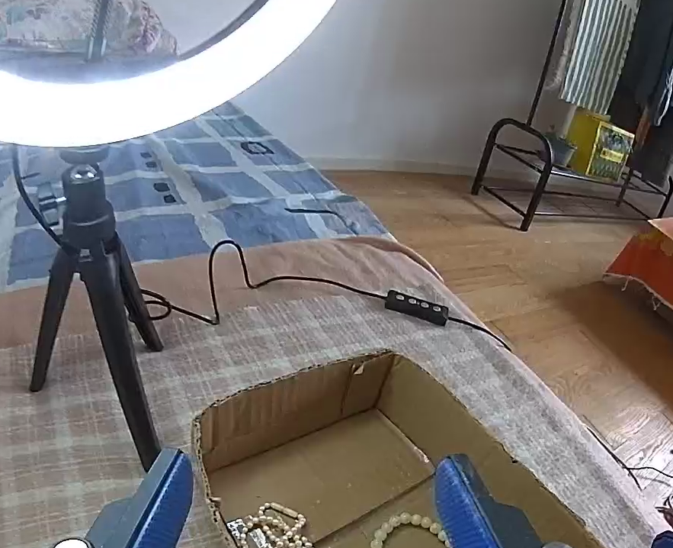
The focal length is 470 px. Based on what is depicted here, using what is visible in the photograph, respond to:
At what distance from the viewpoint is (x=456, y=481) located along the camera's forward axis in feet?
0.321

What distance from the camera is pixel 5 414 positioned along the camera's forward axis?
0.284 metres

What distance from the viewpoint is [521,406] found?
40.5cm

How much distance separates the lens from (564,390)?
3.202ft

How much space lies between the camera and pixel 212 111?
1.173m

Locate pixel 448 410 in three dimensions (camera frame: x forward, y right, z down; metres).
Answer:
(0.312, 0.079, 0.093)

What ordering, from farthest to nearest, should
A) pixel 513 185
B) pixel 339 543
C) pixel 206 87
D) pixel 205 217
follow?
pixel 513 185 > pixel 205 217 > pixel 339 543 > pixel 206 87

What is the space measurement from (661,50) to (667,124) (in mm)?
448

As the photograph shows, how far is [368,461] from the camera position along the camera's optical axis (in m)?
0.317

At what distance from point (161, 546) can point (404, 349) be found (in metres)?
0.378

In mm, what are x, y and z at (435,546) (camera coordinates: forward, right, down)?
(267, 68, 176)

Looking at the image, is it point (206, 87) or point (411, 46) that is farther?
point (411, 46)

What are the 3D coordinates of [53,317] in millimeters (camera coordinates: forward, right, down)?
(281, -194, 24)

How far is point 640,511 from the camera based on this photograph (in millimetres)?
314

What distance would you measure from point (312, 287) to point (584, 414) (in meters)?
0.776

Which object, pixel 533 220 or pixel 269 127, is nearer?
pixel 269 127

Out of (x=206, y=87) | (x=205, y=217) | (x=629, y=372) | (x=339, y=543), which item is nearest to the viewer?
(x=206, y=87)

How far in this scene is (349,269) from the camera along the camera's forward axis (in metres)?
0.554

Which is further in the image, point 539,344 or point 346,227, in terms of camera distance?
point 539,344

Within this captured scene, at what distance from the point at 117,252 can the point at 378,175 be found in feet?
5.708

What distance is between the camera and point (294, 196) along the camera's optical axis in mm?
755

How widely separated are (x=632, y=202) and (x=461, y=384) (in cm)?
308.5

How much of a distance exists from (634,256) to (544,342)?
24.91 inches
